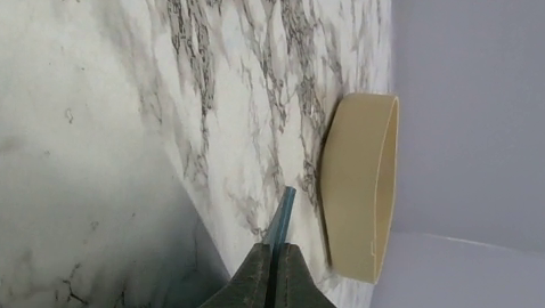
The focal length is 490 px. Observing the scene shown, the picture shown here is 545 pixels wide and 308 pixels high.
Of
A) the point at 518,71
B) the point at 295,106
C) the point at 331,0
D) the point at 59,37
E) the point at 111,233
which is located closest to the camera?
the point at 59,37

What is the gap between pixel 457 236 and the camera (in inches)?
37.90

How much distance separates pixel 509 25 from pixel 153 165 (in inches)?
22.55

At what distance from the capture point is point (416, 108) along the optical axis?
2.484ft

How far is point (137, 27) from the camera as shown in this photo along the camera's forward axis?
14.1 cm

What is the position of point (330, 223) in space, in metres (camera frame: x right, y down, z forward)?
(0.046, 0.055, 0.389)

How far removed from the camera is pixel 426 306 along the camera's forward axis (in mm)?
892

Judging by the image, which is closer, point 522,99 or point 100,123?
point 100,123

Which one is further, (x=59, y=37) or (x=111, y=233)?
(x=111, y=233)

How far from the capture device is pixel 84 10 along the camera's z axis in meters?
0.12

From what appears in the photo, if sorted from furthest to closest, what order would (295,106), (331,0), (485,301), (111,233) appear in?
(485,301) > (331,0) > (295,106) > (111,233)

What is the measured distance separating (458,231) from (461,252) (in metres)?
0.05

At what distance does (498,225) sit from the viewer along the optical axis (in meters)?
0.89

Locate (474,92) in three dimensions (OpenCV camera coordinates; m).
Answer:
(0.288, -0.086, 0.694)

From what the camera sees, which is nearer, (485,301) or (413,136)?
(413,136)

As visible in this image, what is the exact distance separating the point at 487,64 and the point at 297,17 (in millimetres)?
472

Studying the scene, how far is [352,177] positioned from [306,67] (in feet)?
0.30

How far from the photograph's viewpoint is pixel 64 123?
0.391 ft

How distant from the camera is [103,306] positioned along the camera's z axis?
5.53 inches

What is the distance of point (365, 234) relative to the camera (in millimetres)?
379

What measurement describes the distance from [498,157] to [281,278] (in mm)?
754

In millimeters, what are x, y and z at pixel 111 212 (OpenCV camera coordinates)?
(-45, 17, 139)

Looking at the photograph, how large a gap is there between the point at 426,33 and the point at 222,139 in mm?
522
